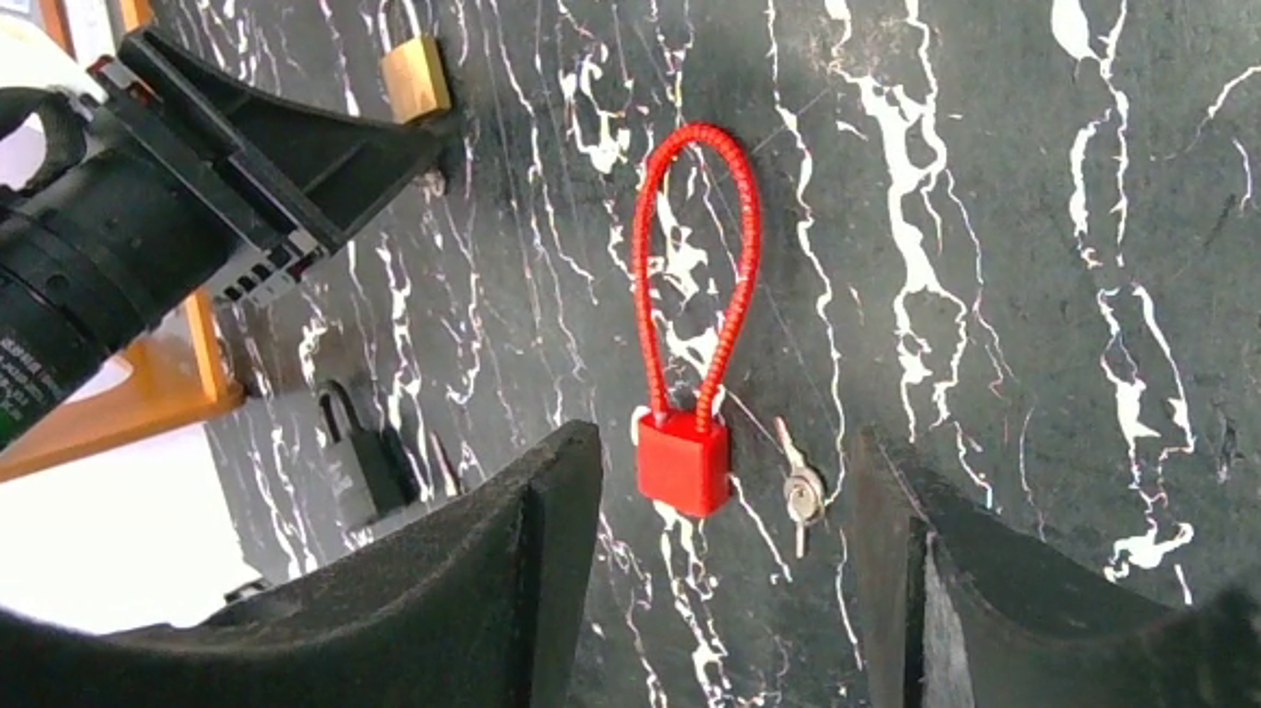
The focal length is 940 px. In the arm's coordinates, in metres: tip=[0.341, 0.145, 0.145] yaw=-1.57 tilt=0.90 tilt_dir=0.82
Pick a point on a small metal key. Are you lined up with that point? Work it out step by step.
Small metal key: at (804, 487)
Where the gripper would land, going straight down: (1076, 283)
Error right in the image ≈ -0.090 m
Error up in the image ≈ -0.088 m
Image right, in the arm's axes = (cos(yaw), sin(yaw)) = (cos(-1.57), sin(-1.57)) = (0.001, -1.000)
Image up, in the arm's axes = (-sin(yaw), cos(yaw)) = (1.000, 0.001)
Move = error right × image right + error up × image up = -0.090 × (0.001, -1.000) + (-0.088) × (1.000, 0.001) = (-0.088, 0.090) m
New position = tip + move = (0.341, 0.145) + (-0.088, 0.090) = (0.253, 0.235) m
Length of the move = √((-0.088)² + 0.090²) = 0.126 m
Lined up (within 0.02 m)? 0.126 ≥ 0.02, so no
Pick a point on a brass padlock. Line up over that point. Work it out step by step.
Brass padlock: at (413, 59)
Where the gripper would land, going straight down: (1076, 283)
Error right in the image ≈ -0.290 m
Error up in the image ≈ 0.050 m
Image right, in the arm's axes = (cos(yaw), sin(yaw)) = (cos(-1.57), sin(-1.57)) = (0.001, -1.000)
Image up, in the arm's axes = (-sin(yaw), cos(yaw)) = (1.000, 0.001)
Move = error right × image right + error up × image up = -0.290 × (0.001, -1.000) + 0.050 × (1.000, 0.001) = (0.050, 0.290) m
New position = tip + move = (0.341, 0.145) + (0.050, 0.290) = (0.391, 0.435) m
Length of the move = √(0.050² + 0.290²) = 0.294 m
Lined up to begin with (within 0.02 m)? 0.294 ≥ 0.02, so no
